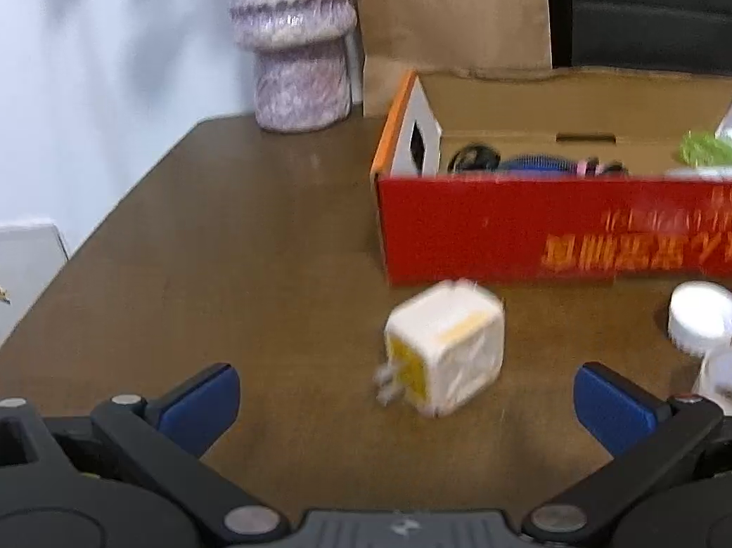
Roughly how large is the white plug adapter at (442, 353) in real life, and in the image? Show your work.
True span: about 6.0 cm
Endpoints: (434, 416), (452, 281)
Span in pixels = sqrt((452 - 434)^2 + (416 - 281)^2) = 136 px
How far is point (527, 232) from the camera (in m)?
0.273
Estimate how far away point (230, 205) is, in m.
0.408
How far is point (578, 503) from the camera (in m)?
0.063
